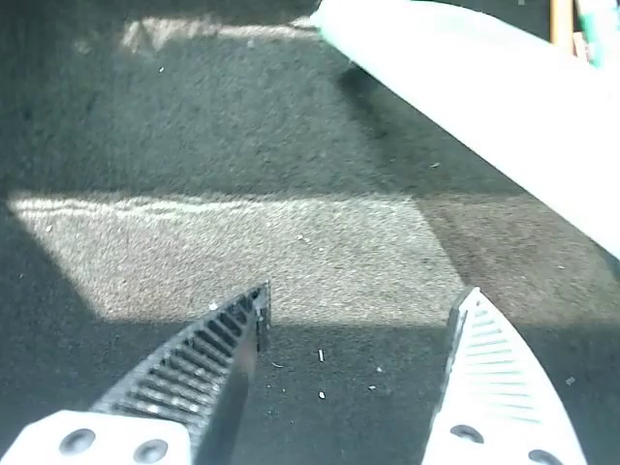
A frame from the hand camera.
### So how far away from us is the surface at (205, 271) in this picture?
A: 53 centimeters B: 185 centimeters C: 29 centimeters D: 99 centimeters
C

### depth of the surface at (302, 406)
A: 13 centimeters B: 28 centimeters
B

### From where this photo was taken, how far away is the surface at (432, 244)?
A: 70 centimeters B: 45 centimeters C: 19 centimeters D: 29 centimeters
D

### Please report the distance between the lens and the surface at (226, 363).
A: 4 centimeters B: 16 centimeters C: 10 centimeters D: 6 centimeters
C

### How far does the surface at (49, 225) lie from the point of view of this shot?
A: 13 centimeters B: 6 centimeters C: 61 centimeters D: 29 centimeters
D

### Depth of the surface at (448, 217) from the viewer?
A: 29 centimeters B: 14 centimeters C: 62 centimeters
A

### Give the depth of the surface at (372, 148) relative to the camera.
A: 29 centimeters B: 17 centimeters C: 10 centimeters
A

